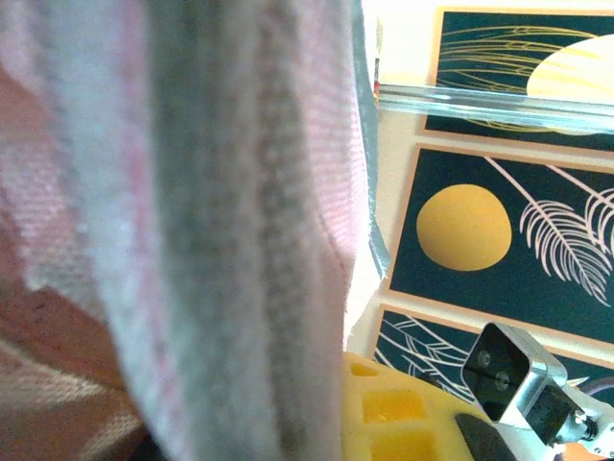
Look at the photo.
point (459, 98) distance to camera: 779 mm.
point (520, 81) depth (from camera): 699 mm.
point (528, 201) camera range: 737 mm.
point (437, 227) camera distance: 771 mm.
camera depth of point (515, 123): 767 mm.
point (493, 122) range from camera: 780 mm.
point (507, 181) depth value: 754 mm.
